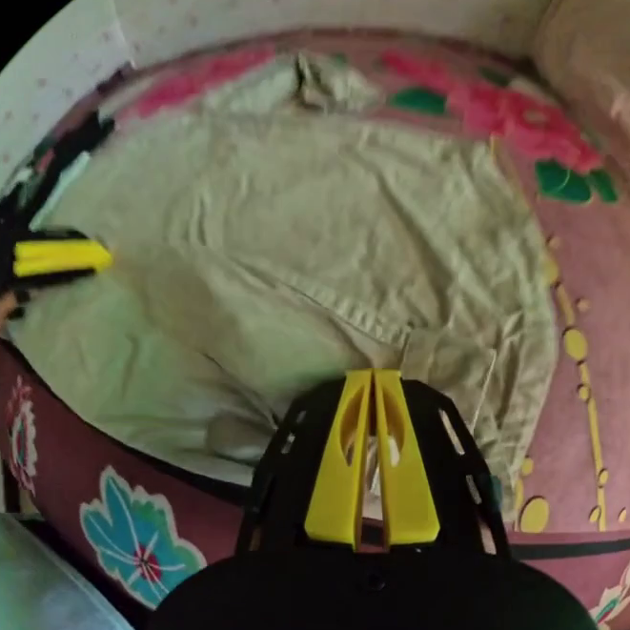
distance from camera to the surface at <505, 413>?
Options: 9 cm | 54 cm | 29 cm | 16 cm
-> 16 cm
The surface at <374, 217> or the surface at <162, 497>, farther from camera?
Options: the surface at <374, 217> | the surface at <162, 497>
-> the surface at <374, 217>
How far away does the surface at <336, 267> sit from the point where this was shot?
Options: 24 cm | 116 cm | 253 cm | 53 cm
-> 24 cm
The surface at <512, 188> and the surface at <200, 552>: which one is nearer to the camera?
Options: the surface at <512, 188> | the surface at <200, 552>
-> the surface at <200, 552>
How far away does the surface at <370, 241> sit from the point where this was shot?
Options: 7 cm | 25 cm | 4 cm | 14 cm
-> 25 cm
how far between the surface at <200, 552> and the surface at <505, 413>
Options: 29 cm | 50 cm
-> 29 cm
